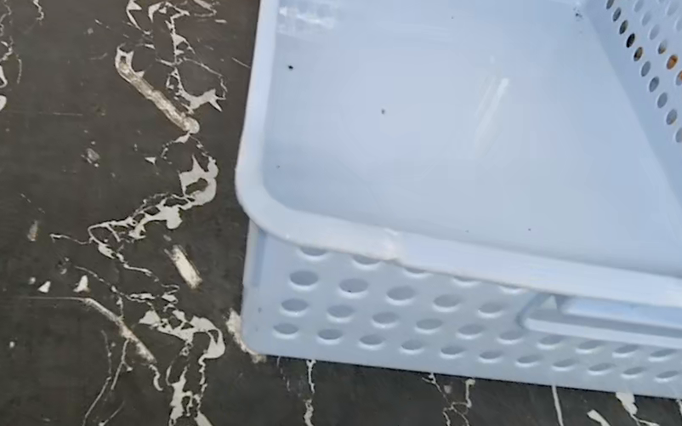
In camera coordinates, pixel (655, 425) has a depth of 0.230 m.
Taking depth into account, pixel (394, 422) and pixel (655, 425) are 0.115 m apart.
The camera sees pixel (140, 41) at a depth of 0.299 m.
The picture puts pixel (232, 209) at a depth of 0.245 m.
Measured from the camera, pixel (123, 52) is 0.290 m away.
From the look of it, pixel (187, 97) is 0.281 m from the camera.
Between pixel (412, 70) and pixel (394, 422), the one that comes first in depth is pixel (394, 422).
